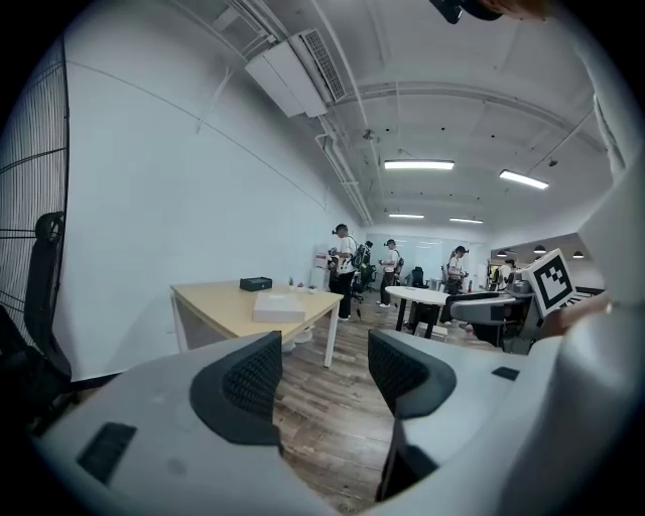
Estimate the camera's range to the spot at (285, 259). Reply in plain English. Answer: From the viewpoint of this photo, the spot at (285, 259) is 2.143 metres away.
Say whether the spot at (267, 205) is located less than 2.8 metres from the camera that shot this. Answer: yep
